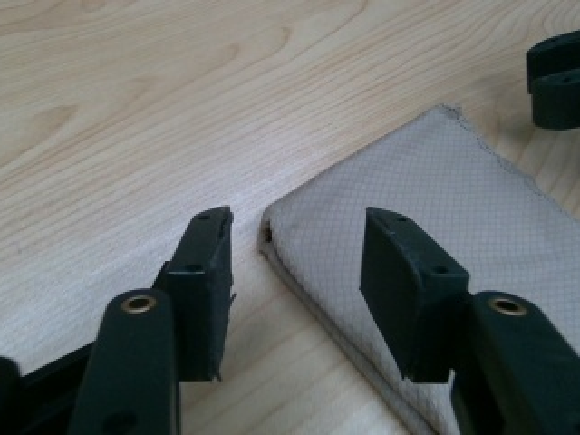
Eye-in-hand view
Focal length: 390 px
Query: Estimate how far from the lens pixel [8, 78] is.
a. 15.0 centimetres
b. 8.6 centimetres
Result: a.
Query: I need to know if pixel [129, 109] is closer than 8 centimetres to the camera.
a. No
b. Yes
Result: a.
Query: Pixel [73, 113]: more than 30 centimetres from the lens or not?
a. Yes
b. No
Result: b.
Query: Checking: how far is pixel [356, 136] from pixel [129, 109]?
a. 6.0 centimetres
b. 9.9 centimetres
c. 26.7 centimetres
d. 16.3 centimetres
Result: b.
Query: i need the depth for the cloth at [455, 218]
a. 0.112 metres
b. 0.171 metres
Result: b.
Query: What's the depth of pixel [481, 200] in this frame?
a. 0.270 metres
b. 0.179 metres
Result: b.
